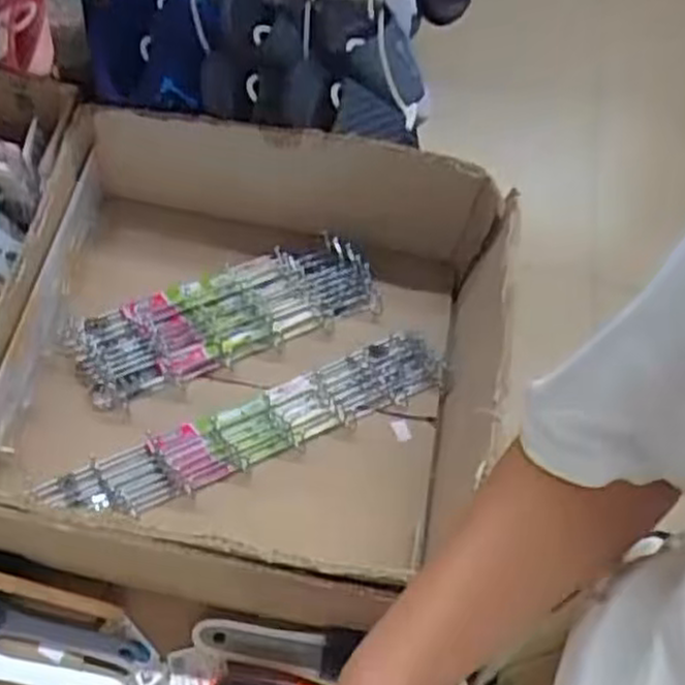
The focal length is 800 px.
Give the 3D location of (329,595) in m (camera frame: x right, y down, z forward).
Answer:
(-0.010, 0.191, 0.590)

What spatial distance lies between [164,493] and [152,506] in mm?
17

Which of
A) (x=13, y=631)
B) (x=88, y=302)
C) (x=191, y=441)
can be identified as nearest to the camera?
(x=13, y=631)

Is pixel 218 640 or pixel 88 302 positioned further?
pixel 88 302

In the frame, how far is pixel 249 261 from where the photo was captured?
0.89 m

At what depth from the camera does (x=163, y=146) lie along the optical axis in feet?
2.81

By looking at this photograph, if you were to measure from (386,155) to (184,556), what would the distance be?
44.2 centimetres

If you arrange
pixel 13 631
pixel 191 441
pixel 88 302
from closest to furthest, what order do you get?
pixel 13 631
pixel 191 441
pixel 88 302

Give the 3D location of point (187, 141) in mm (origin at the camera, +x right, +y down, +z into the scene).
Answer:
(-161, -206, 841)

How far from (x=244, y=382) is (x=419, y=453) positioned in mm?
192

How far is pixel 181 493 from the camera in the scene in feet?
2.42

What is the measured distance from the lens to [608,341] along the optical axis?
34.5 centimetres

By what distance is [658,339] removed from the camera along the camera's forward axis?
12.74 inches

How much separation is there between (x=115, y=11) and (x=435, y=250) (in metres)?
0.48

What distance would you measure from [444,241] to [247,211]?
0.732 feet

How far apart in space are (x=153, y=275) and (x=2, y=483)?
0.30 m

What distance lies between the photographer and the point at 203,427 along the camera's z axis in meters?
0.77

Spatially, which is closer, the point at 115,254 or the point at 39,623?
the point at 39,623

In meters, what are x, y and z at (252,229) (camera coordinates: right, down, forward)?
(-0.106, -0.130, 0.951)

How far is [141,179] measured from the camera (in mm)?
916

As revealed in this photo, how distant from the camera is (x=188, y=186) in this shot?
35.68 inches

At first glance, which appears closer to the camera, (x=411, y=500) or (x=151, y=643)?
(x=151, y=643)

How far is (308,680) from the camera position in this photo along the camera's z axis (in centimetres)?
65.3
